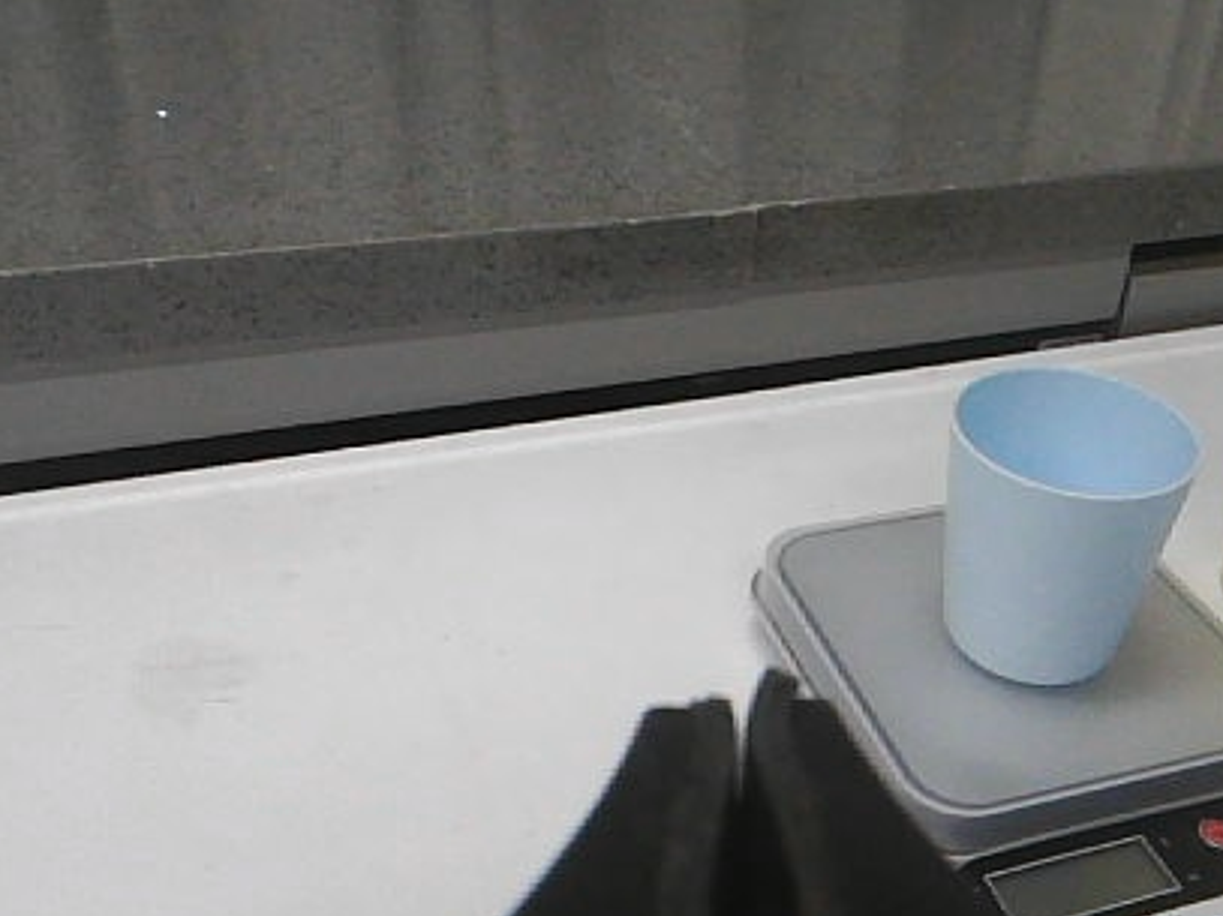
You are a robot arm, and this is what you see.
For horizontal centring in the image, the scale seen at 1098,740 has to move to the left.
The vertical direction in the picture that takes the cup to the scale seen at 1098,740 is down.
